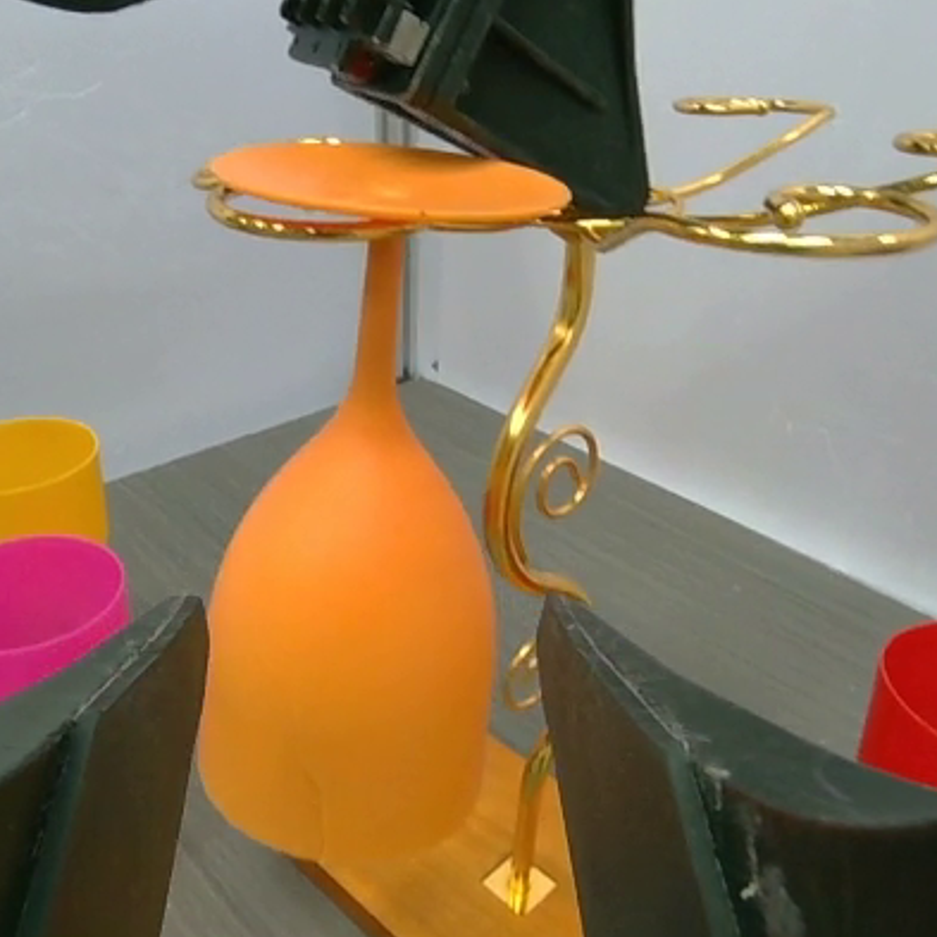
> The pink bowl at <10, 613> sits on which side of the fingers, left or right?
Going by the photo, left.
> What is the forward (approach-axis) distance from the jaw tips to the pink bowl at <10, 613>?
About 0.147 meters along the axis.
